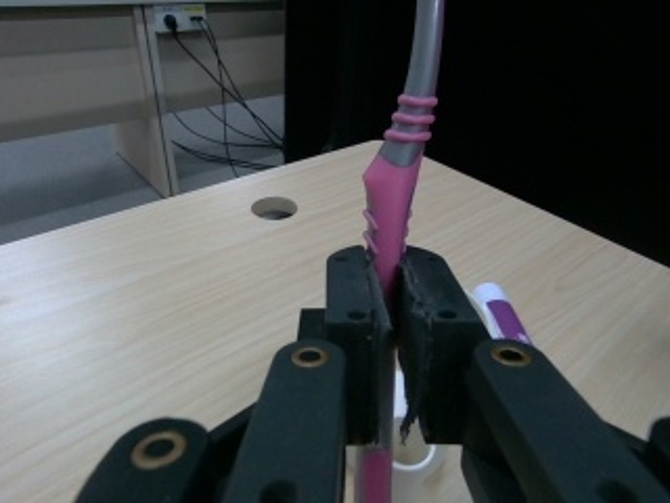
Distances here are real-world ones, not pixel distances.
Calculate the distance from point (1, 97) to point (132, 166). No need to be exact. 2 feet
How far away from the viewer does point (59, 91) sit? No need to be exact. 4 feet
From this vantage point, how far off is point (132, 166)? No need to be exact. 6 feet
